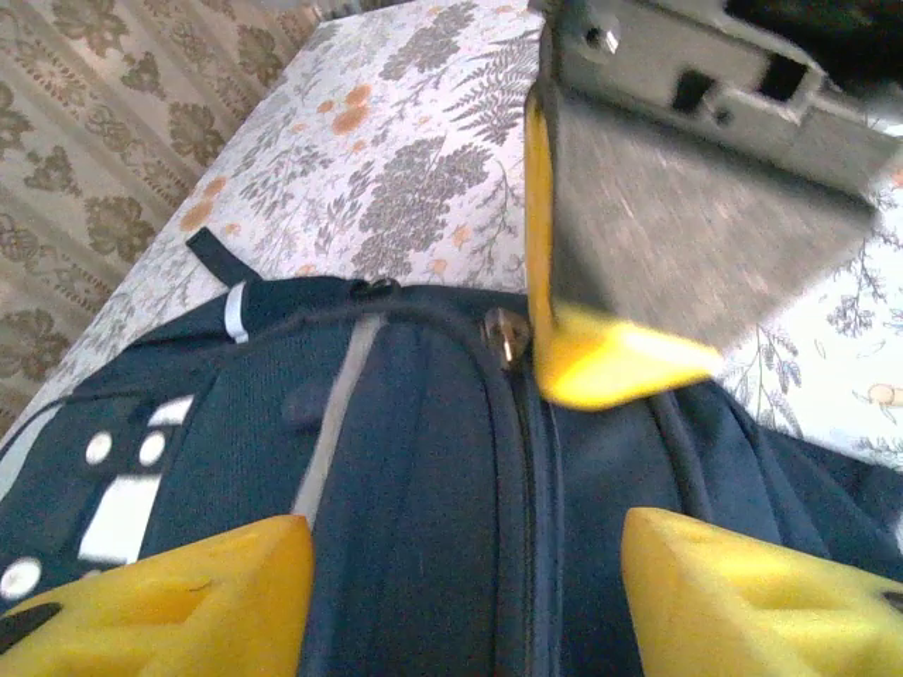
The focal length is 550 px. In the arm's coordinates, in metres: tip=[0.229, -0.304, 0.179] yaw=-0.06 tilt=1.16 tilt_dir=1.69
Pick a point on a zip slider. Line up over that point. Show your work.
Zip slider: at (505, 330)
Where the gripper would land: (625, 665)
Gap right in the picture ≈ 0.006 m, ignoring height (the point only appears left of the landing spot because of the viewpoint)
Gap up in the picture ≈ 0.053 m
Picture right, in the arm's axes = (cos(yaw), sin(yaw)) = (cos(-0.06), sin(-0.06)) = (0.998, -0.060)
Picture up, in the arm's axes = (-sin(yaw), cos(yaw)) = (0.060, 0.998)
Move = gap right · picture right + gap up · picture up = 0.006 · (0.998, -0.060) + 0.053 · (0.060, 0.998) = (0.009, 0.053) m
Goal = tip + move = (0.229, -0.304) + (0.009, 0.053) = (0.238, -0.251) m
Length of the move = √(0.009² + 0.053²) = 0.054 m
Lined up before the move (within 0.02 m)? 0.054 ≥ 0.02, so no
